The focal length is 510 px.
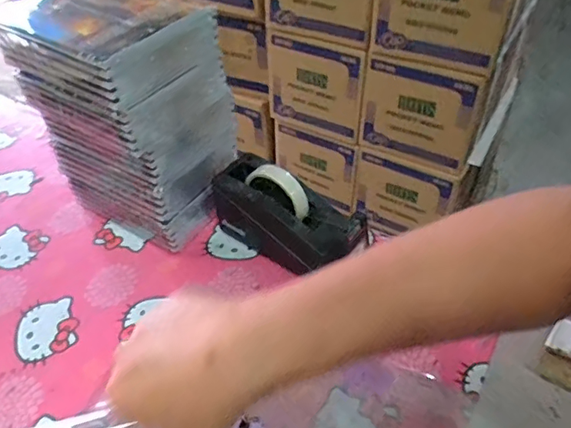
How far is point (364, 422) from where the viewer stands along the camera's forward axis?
0.510m

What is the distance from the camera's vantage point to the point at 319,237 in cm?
59.2

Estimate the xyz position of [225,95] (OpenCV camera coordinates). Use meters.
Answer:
(-0.075, -0.148, 0.633)

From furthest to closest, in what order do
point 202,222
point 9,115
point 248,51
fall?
1. point 248,51
2. point 9,115
3. point 202,222

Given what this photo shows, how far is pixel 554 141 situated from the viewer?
1.257 m

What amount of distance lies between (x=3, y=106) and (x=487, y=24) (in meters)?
1.018

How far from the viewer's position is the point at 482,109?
129.2 cm

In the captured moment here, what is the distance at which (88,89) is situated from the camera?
515mm

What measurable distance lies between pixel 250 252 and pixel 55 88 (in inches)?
12.04

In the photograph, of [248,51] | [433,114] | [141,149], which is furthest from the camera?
[248,51]

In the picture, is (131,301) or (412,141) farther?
(412,141)

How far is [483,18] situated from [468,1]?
5.0 cm

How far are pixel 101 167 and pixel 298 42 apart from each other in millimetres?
906

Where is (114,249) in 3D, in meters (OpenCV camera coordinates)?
(-0.233, 0.048, 0.694)

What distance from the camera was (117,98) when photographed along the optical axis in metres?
0.504

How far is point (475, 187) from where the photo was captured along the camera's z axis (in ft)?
4.792

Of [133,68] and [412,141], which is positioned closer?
[133,68]

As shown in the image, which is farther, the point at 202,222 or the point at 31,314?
the point at 202,222

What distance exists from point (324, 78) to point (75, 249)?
948 mm

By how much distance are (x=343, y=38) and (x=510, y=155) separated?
530 millimetres

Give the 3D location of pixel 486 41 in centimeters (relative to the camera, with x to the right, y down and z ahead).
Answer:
(45.2, -38.8, 114.6)

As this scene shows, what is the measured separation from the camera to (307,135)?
5.223 feet

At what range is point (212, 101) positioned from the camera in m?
0.627
